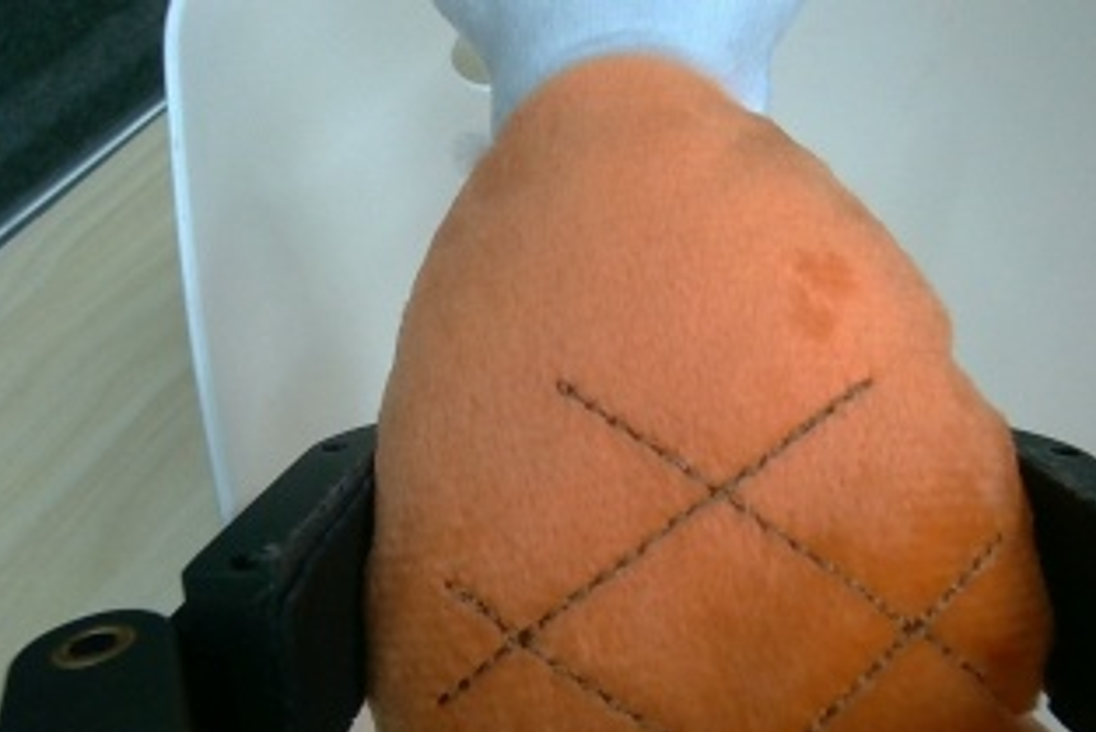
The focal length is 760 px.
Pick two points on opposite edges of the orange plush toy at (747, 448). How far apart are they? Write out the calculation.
Physical span ≈ 6.4 cm
Opposite edges: (379, 448), (1013, 448)
Span in the image = 1013 − 379 = 634 px
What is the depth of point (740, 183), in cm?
7.5
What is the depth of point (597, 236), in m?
0.074
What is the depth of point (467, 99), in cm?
19.7
